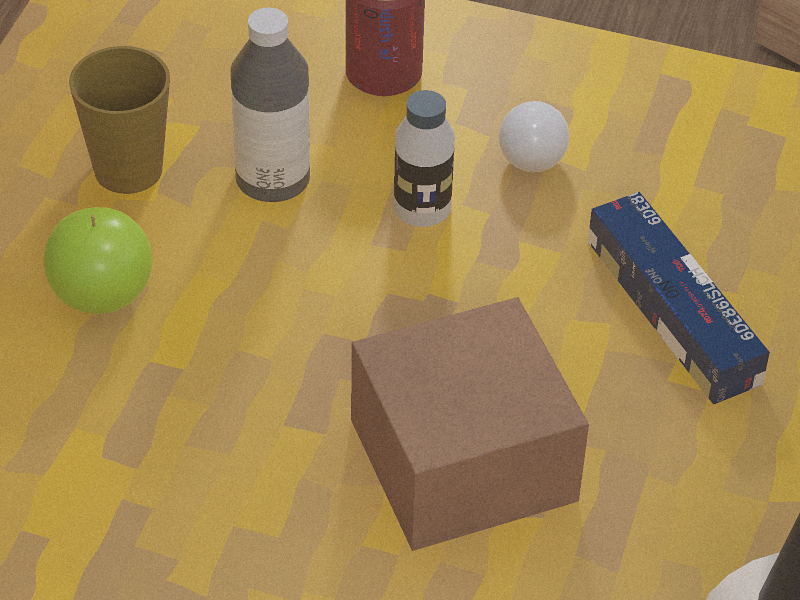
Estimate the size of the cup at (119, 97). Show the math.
True span ≈ 11.6 cm
Edges: (119, 46), (119, 192)
Apparent span = 192 - 46 = 146 px
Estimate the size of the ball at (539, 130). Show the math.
True span ≈ 5.5 cm
Edges: (509, 161), (558, 112)
Apparent span = √((558 - 509)² + (161 - 112)²) = 69 px
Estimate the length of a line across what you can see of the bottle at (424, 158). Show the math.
True span ≈ 4.5 cm
Edges: (395, 157), (453, 159)
Apparent span = √((453 - 395)² + (159 - 157)²) = 58 px
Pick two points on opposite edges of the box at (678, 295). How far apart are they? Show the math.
True span ≈ 5.5 cm
Edges: (648, 319), (706, 274)
Apparent span = √((706 - 648)² + (319 - 274)²) = 73 px
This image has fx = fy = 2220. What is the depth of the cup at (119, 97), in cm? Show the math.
Depth = focal length × true span / apparent span = 2220 × 11.6 / 146 = 176.4 cm
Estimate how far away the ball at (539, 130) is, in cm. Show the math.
Depth = focal length × true span / apparent span = 2220 × 5.5 / 69 = 177.0 cm
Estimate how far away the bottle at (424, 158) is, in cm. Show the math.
Depth = focal length × true span / apparent span = 2220 × 4.5 / 58 = 172.2 cm
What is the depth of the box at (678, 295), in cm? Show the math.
Depth = focal length × true span / apparent span = 2220 × 5.5 / 73 = 167.3 cm
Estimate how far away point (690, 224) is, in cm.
175.7
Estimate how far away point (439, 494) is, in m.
1.500
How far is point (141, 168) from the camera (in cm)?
174.7
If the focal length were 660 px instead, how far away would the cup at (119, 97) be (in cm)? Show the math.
Depth = focal length × true span / apparent span = 660 × 11.6 / 146 = 52.4 cm
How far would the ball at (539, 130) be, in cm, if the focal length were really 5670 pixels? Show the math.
Depth = focal length × true span / apparent span = 5670 × 5.5 / 69 = 452.0 cm
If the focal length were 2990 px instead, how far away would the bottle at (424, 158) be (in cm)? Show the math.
Depth = focal length × true span / apparent span = 2990 × 4.5 / 58 = 232.0 cm
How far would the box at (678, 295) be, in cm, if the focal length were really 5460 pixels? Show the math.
Depth = focal length × true span / apparent span = 5460 × 5.5 / 73 = 411.4 cm
